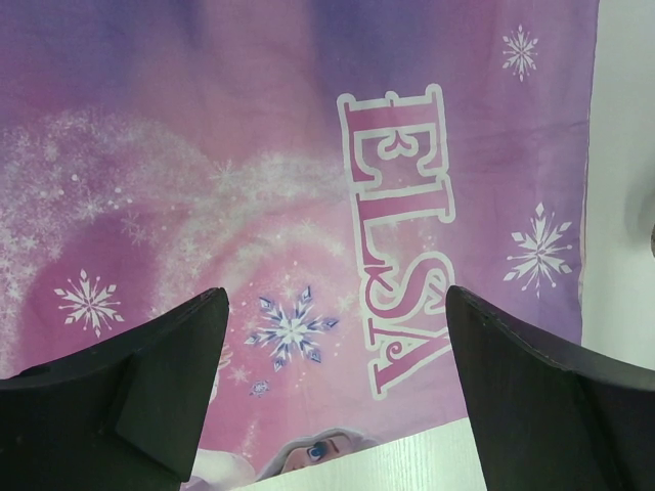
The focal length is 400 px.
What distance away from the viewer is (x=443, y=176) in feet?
0.93

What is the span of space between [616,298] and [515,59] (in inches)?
9.43

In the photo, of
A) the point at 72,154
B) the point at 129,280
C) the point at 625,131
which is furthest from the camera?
the point at 625,131

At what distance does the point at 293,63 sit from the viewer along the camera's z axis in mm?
242

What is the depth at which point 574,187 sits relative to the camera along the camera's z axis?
0.32 meters

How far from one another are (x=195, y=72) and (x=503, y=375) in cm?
22.3

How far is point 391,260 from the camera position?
0.946ft

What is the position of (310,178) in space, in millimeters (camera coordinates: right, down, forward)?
(-14, -44, 261)

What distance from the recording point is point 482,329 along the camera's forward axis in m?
0.11

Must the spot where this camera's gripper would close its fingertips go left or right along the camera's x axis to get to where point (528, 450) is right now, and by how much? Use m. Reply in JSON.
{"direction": "right", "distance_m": 0.041}

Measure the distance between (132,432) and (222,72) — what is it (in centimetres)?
20.8

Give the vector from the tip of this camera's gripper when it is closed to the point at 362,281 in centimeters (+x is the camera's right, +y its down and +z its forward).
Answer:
(2.1, 0.7, 14.0)

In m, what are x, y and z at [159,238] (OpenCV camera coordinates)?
(-0.107, -0.005, 0.246)

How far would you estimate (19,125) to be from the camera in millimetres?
217

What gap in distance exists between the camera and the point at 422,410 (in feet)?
1.11

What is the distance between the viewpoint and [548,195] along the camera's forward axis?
12.25 inches

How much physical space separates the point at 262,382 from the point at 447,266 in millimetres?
163

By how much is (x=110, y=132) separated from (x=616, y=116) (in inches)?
14.29

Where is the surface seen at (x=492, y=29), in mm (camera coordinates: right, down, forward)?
(108, -146, 267)

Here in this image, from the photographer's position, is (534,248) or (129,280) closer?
(129,280)

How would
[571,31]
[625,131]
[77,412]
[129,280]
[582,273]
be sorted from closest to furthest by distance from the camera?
[77,412] → [129,280] → [571,31] → [625,131] → [582,273]

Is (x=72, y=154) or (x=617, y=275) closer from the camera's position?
(x=72, y=154)

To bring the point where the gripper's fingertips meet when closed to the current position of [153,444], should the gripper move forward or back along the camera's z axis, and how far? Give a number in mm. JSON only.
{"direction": "back", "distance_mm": 59}

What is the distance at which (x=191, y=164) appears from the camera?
0.792 ft

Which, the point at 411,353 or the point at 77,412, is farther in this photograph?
the point at 411,353

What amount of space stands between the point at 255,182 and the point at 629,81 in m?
0.30

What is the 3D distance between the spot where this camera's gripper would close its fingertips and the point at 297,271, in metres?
0.13
